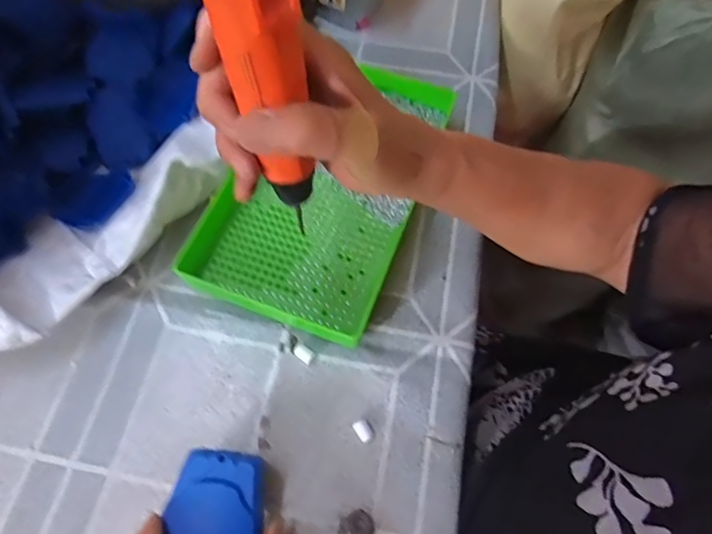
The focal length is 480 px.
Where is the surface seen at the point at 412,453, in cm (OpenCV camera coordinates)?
(3.9, 12.7, 32.4)

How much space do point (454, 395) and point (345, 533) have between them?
0.379 feet

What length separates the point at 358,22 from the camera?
483 mm

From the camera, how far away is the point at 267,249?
1.247ft

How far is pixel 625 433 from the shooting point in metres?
0.23

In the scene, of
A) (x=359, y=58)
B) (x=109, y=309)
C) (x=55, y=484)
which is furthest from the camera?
(x=359, y=58)

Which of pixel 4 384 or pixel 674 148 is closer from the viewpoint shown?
pixel 4 384

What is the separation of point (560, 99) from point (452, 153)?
36.2 centimetres

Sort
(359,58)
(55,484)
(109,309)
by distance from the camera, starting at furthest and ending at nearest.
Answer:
(359,58) → (109,309) → (55,484)

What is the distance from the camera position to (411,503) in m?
0.31

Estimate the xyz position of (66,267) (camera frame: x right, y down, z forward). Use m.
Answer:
(-0.210, 0.000, 0.345)

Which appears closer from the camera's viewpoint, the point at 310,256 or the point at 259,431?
the point at 259,431

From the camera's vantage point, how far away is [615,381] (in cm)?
26.0

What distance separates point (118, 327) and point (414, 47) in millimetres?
383

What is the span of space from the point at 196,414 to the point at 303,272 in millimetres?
128

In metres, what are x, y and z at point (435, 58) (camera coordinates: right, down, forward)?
(0.080, -0.211, 0.481)

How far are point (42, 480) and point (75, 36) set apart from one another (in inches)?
12.99

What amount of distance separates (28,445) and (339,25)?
0.45 m

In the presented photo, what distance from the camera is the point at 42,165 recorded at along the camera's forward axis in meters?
0.40

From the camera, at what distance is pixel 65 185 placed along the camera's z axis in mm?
398

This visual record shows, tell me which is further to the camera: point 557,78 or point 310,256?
point 557,78

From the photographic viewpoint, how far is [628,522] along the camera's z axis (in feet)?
0.68

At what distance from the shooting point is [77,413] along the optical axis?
1.093ft
